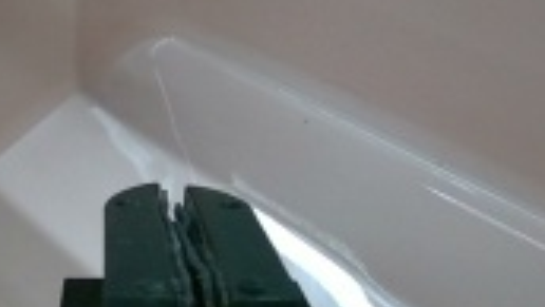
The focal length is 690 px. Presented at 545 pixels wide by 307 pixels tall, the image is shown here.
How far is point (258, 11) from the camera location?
0.279 metres

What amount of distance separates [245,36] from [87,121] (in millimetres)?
75

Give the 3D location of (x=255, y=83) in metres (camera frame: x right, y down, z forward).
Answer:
(-0.008, -0.028, 0.288)

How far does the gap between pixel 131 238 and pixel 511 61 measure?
162mm

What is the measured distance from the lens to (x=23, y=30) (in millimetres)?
262

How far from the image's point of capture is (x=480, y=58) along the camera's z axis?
0.750 feet

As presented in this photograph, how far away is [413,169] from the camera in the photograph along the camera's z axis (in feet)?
0.831

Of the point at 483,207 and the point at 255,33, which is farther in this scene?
the point at 255,33

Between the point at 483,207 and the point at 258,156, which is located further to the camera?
the point at 258,156

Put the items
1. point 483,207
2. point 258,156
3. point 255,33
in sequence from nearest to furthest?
point 483,207
point 258,156
point 255,33

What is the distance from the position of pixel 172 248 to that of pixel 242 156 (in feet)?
0.570

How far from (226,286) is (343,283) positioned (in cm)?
15.2

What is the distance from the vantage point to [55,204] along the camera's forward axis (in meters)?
0.255

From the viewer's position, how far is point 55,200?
256mm

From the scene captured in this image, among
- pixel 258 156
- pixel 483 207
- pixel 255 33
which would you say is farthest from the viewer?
pixel 255 33

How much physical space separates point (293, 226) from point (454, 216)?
5.1cm

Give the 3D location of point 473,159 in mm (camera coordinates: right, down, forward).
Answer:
(65, 3, 253)

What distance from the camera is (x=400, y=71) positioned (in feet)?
0.831

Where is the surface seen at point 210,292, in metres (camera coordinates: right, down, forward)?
(-0.007, 0.017, 0.081)

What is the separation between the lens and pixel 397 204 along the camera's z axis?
0.244m

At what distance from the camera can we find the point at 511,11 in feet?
0.699

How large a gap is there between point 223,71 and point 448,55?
0.310ft
